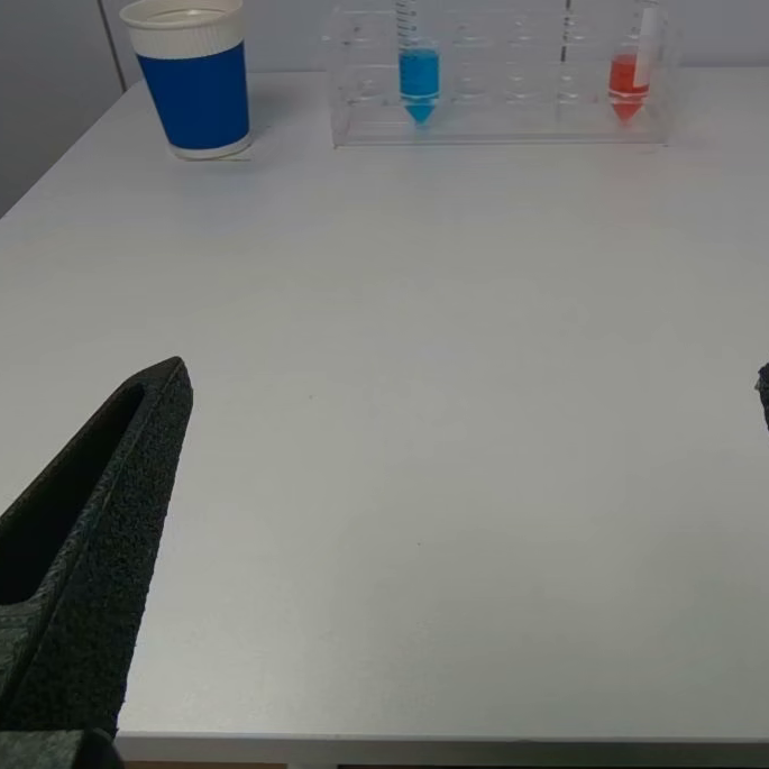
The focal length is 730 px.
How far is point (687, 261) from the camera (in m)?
0.39
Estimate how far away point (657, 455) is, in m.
0.28
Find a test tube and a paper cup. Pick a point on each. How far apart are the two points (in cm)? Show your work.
Test tube: pixel (417, 48), depth ≈ 49.5 cm
Paper cup: pixel (197, 63), depth ≈ 45.9 cm
Difference in the image plane ≈ 14.2 cm
Depth difference = 49.5 - 45.9 = 3.6 cm
Total distance = sqrt(difference in the image plane^2 + depth difference^2) = sqrt(14.2^2 + 3.6^2) = 14.6 cm
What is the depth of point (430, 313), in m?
0.36
